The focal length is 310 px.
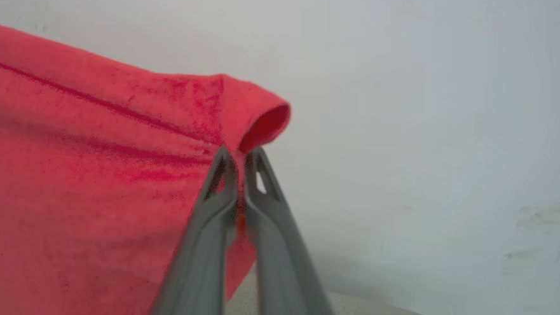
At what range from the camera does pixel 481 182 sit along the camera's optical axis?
1.554 feet

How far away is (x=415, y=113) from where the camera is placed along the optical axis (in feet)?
1.341

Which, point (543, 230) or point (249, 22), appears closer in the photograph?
point (249, 22)

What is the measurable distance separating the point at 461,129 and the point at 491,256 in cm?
27.7

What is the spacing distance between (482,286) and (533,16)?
1.595 ft

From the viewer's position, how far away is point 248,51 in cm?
35.7

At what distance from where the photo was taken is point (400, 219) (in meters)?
0.521

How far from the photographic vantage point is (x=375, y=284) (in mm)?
624

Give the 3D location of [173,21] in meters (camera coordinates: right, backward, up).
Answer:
(-0.123, -0.337, 0.157)

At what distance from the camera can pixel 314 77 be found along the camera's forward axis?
1.241 ft

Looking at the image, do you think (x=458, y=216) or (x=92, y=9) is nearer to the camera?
(x=92, y=9)

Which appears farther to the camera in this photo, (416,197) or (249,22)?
(416,197)

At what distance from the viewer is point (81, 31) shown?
13.41 inches

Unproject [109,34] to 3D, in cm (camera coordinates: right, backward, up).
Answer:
(-20.7, -34.3, 15.0)

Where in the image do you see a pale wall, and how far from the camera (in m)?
(435, 68), 0.374 m

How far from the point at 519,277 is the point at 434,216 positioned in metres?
0.240

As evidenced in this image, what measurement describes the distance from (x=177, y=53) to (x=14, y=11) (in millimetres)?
212

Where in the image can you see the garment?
(22, 177)

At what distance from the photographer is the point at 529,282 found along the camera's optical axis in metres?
0.614
